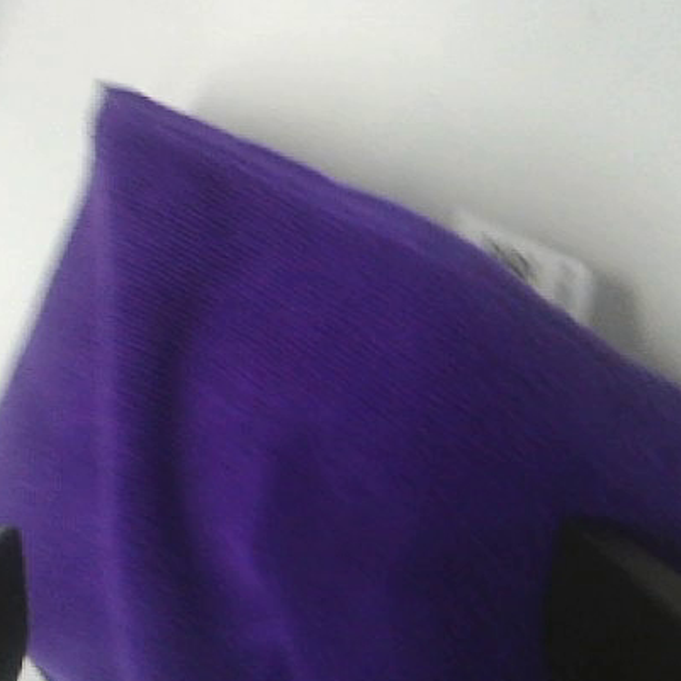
> For the small white care tag, what's the left/right correction for the gripper (inches)? Just the number. Use signs: + is right.
+2.5
> What forward distance along the approach axis separates the fingertips from the small white care tag (inches)? Just the number.
3.2
> The small white care tag relative to the end effector axis, up/down, as seen from the wrist camera (inches)? Just the number. Count up as positive.
+0.9
